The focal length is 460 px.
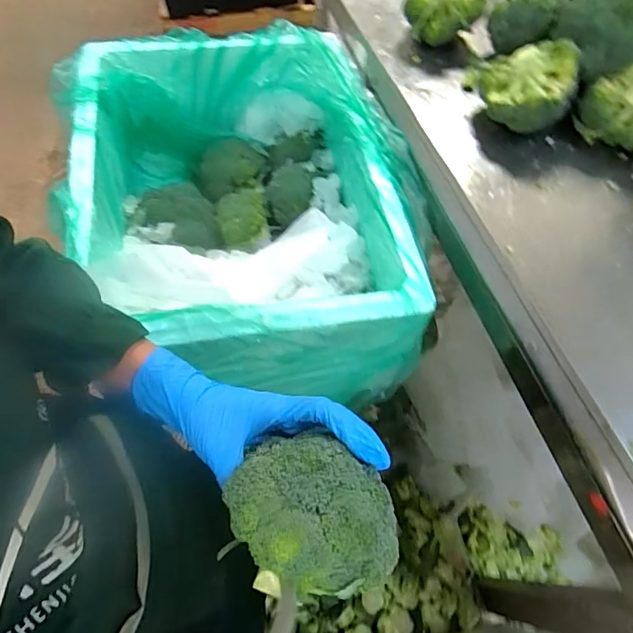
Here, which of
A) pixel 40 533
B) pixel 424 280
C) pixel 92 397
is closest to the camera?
pixel 40 533

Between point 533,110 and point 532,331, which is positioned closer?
point 532,331

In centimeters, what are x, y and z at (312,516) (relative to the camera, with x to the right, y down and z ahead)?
(-0.2, 11.9, 27.3)

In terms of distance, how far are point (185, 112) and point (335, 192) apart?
28.0 centimetres

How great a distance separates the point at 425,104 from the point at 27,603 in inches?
27.66

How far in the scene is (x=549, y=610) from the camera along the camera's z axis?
605mm

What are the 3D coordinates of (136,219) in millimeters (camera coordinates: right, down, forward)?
(-277, -149, 703)

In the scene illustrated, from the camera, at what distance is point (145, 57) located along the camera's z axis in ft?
2.328

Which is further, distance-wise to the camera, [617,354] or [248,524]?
[617,354]

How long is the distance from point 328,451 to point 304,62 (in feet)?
2.037

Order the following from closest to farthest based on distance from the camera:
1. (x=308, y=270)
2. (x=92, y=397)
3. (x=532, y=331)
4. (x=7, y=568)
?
(x=7, y=568) < (x=92, y=397) < (x=532, y=331) < (x=308, y=270)

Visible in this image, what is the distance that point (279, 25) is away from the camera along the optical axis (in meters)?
0.721

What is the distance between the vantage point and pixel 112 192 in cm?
65.6

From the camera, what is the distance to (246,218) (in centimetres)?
75.5

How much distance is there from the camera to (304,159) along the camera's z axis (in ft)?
2.607

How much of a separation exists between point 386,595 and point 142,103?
3.126ft

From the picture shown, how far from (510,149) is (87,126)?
0.573 m

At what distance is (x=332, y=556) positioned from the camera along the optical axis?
10.59 inches

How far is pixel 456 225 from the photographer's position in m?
0.573

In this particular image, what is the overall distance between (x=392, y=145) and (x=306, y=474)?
49.5 cm

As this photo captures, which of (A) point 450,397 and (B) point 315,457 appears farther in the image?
(A) point 450,397

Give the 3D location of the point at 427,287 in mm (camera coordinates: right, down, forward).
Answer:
(128, -34, 531)

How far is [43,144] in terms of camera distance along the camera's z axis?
5.475ft
